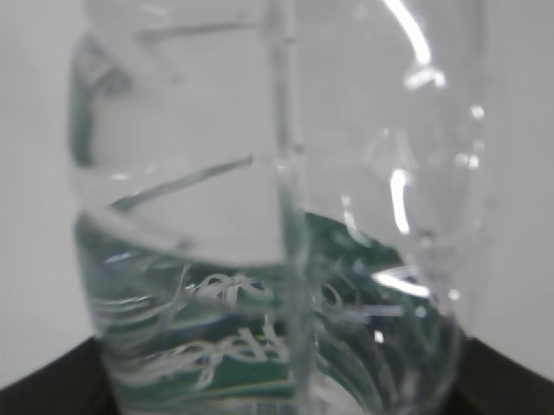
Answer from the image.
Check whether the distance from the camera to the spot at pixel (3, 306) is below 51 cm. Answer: yes
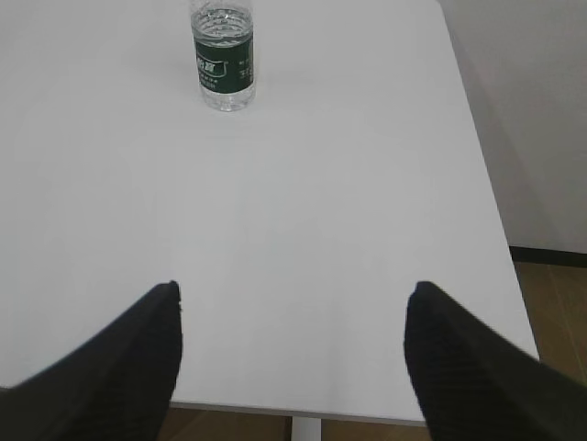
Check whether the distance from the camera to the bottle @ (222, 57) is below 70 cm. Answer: yes
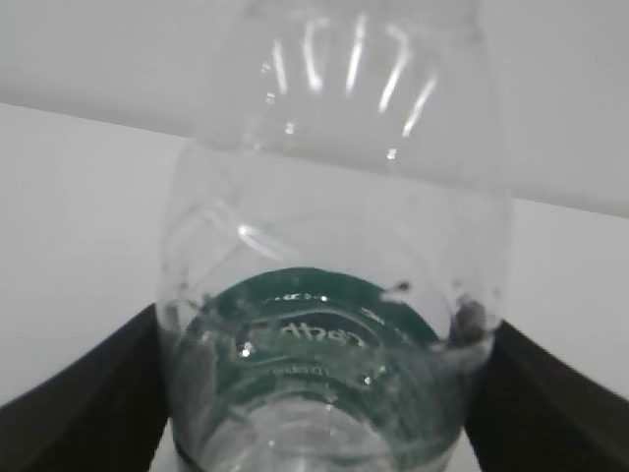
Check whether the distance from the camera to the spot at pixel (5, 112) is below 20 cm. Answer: no
